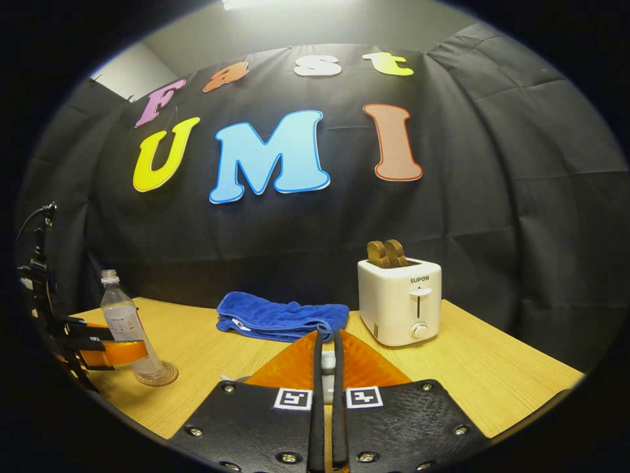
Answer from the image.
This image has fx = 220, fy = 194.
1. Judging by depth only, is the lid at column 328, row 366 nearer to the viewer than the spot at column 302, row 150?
yes
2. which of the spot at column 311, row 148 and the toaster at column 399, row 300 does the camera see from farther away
the spot at column 311, row 148
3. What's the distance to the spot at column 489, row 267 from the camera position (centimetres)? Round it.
43 cm
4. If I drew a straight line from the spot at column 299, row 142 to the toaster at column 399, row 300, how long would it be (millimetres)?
535 mm
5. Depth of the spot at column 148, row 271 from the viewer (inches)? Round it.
22 in
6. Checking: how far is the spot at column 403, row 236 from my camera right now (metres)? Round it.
0.55 m
